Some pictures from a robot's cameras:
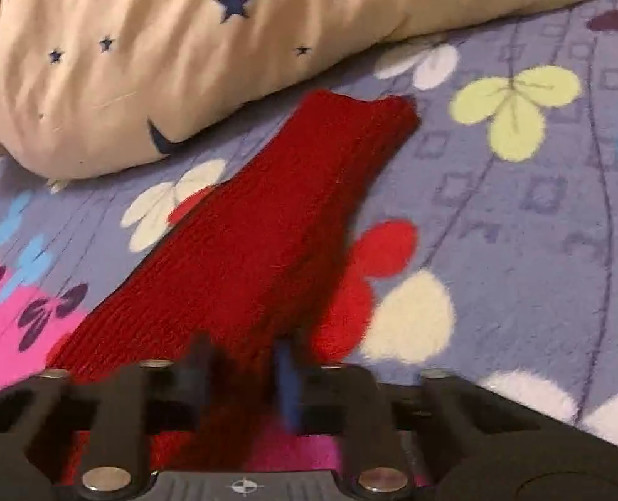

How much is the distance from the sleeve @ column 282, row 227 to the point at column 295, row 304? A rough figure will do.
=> 0.03 m
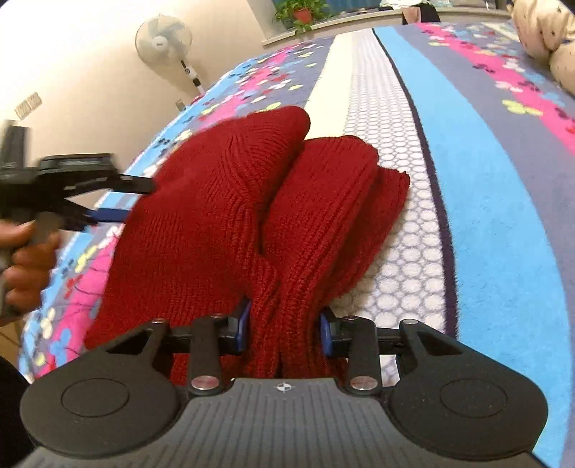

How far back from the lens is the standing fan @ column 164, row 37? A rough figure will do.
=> 1.33 m
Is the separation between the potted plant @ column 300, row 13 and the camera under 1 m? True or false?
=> false
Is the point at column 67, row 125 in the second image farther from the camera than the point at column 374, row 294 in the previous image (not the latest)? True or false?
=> true
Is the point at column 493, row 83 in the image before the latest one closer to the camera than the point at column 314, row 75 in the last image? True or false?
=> true
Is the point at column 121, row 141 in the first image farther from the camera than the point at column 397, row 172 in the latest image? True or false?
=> true
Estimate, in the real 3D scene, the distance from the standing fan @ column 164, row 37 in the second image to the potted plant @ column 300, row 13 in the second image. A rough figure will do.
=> 1.00 m
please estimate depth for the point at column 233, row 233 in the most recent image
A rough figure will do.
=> 0.16 m
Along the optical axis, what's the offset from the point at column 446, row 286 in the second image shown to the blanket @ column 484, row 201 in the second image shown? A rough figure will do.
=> 0.03 m
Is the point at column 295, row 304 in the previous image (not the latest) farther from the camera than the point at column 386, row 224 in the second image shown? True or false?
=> false
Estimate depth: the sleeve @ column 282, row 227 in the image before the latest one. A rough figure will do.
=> 0.18 m
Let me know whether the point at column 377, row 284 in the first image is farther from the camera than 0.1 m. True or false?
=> true
